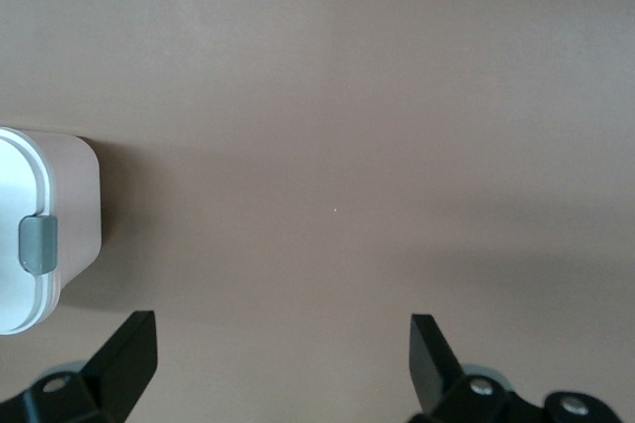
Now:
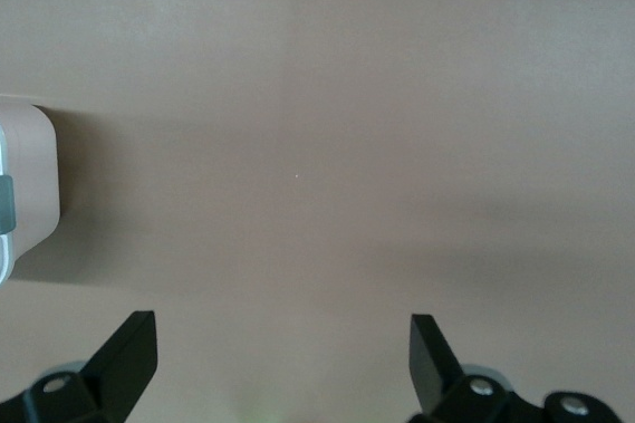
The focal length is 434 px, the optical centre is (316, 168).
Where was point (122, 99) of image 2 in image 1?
[163, 132]
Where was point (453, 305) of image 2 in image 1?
[499, 347]
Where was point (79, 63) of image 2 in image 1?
[123, 96]
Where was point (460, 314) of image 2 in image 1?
[506, 357]
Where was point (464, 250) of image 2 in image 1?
[511, 291]
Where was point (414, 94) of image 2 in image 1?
[460, 129]
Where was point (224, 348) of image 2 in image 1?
[260, 382]
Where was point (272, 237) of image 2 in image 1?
[311, 272]
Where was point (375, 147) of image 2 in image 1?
[418, 183]
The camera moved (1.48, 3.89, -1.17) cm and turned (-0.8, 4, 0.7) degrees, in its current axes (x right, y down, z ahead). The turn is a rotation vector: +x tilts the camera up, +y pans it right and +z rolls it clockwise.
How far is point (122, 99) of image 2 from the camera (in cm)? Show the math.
Match in image 1: (163, 132)
Lens distortion: small
Corrected for the turn = (163, 132) rotated by (0.8, -4, -0.7) degrees = (127, 127)
Parallax in y = 127 - 99 = 28 px
Pixels from centre = 127 - 168 = -41 px
Depth = (focal length * move down - pixels from centre * move ahead) / parallax = (434 * 3.89 - (-41) * (-1.17)) / 28 = (1688.26 - 47.97) / 28 = 1640.29 / 28 = 58.6 cm
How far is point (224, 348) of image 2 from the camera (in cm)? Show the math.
Match in image 1: (260, 382)
Lens distortion: small
Corrected for the turn = (260, 382) rotated by (0.8, -4, -0.7) degrees = (232, 378)
Parallax in y = 378 - 348 = 30 px
Pixels from centre = 378 - 168 = 210 px
Depth = (focal length * move down - pixels from centre * move ahead) / parallax = (434 * 3.89 - 210 * (-1.17)) / 30 = (1688.26 - (-245.7)) / 30 = 1933.96 / 30 = 64.5 cm
